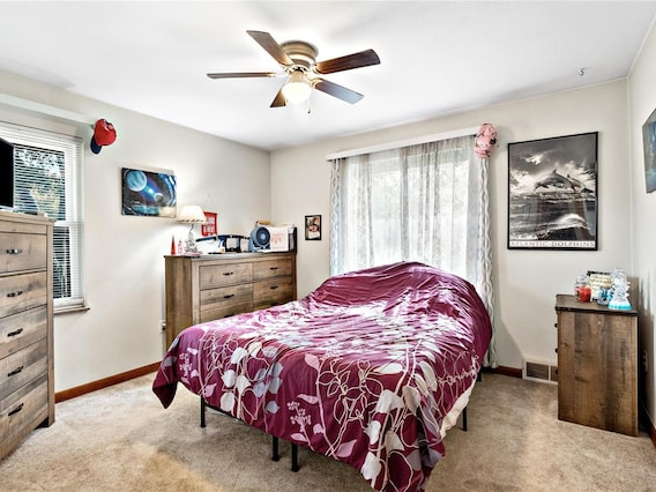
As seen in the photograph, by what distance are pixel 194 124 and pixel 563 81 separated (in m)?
3.49

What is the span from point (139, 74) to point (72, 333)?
2.21 metres

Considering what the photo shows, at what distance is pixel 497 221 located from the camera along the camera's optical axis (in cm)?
352

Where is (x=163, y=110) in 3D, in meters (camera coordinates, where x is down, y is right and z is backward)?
(-1.32, -1.61, -3.45)

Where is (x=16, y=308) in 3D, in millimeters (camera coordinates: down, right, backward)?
(388, -1924, -2157)

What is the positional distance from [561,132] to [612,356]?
1.90m

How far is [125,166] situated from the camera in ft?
11.2

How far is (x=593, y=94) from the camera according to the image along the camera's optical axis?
309 cm

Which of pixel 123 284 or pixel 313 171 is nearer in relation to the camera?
pixel 123 284

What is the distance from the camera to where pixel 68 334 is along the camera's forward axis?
2.98 m

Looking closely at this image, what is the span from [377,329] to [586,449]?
4.58 feet

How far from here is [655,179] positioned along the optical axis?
7.22 feet

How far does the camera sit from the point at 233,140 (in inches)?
178

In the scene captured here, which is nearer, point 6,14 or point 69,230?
point 6,14

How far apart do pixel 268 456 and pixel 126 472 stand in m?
0.78

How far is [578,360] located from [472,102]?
7.71ft

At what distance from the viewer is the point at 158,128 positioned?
3702mm

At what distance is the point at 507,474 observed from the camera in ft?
6.44

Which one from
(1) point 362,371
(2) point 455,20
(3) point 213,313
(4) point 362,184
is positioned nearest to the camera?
(1) point 362,371

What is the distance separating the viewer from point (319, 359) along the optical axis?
1.87 meters

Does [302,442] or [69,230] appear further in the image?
[69,230]

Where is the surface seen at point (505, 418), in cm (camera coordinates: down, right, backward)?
(123, 125, -260)

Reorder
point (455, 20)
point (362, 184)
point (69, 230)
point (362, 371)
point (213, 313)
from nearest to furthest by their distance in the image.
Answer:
1. point (362, 371)
2. point (455, 20)
3. point (69, 230)
4. point (213, 313)
5. point (362, 184)
